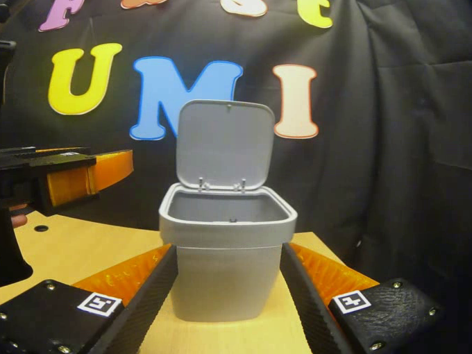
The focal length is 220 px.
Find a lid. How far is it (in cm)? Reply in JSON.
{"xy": [224, 129], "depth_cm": 43.9}
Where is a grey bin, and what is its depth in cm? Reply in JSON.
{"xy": [227, 266], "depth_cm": 29.1}
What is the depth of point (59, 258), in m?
0.394
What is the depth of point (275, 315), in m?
0.371
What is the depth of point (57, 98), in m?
0.600
